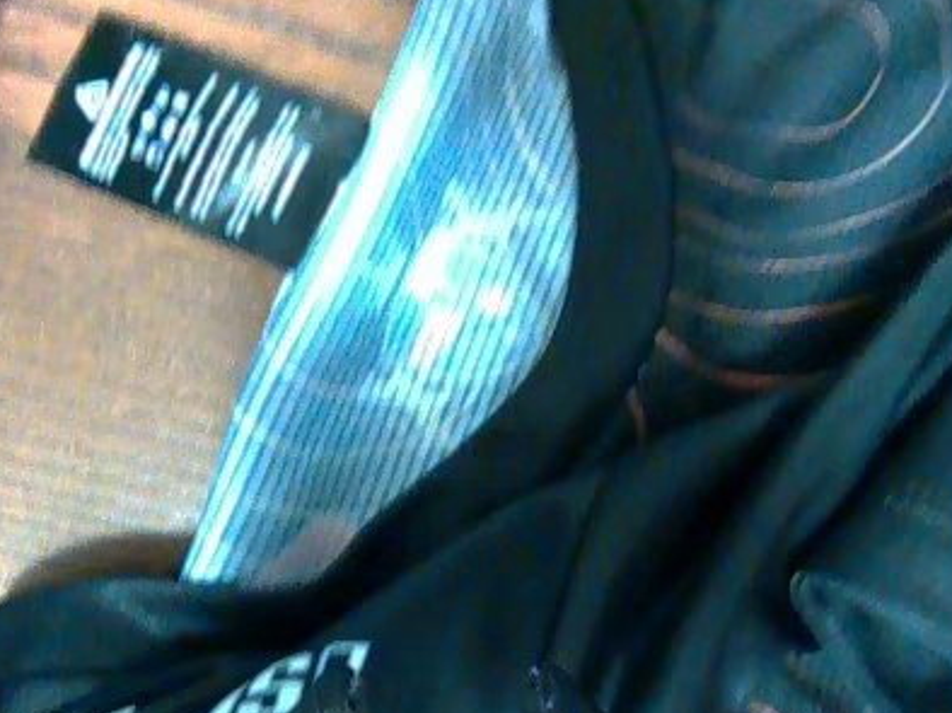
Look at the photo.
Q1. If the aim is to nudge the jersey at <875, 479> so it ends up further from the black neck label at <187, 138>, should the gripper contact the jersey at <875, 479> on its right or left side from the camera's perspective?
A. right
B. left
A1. B

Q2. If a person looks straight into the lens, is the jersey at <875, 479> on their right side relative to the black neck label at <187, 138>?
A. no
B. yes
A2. A

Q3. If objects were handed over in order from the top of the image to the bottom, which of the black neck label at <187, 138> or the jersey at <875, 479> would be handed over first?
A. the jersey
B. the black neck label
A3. B

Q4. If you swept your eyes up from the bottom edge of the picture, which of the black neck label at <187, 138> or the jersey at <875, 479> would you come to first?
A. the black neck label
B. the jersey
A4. B

